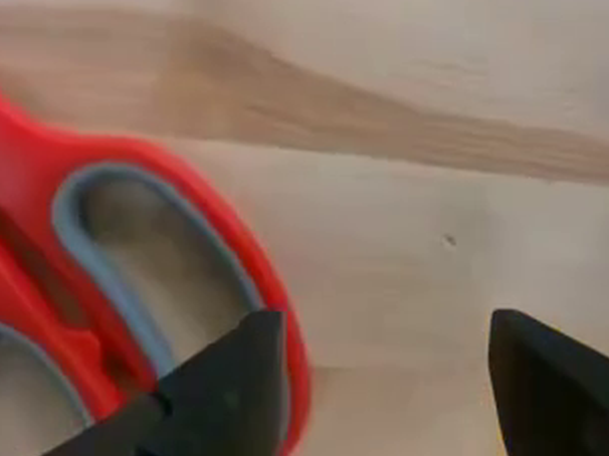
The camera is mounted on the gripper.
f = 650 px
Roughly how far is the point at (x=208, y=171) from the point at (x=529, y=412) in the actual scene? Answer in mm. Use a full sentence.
As the crow flies, the point at (x=208, y=171) to the point at (x=529, y=412) is 75 mm.
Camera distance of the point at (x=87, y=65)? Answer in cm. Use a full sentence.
Along the camera's viewing axis, the point at (x=87, y=65) is 12.6 cm out.
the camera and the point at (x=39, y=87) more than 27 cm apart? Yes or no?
no
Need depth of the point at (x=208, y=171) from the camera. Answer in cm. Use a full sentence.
The point at (x=208, y=171) has a depth from the camera of 13.0 cm.
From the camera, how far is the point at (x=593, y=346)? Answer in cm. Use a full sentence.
In camera coordinates, the point at (x=593, y=346) has a depth of 14.4 cm.
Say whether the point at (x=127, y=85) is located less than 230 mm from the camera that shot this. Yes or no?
yes
